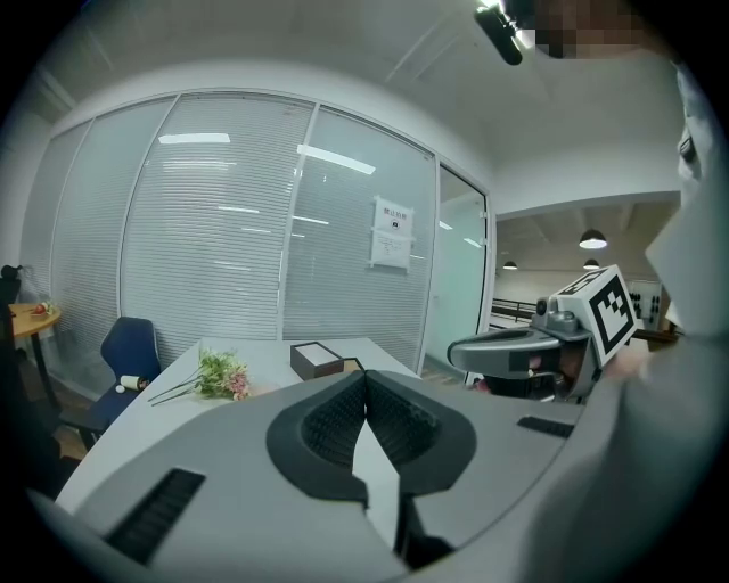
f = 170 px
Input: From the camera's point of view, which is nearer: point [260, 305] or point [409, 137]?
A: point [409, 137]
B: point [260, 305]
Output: B
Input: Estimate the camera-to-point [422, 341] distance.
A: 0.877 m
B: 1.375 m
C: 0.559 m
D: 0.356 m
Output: B
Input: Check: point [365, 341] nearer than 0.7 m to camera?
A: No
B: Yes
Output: A
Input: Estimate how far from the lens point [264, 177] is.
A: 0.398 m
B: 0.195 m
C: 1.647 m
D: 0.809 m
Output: D
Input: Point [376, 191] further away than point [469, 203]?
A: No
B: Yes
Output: A
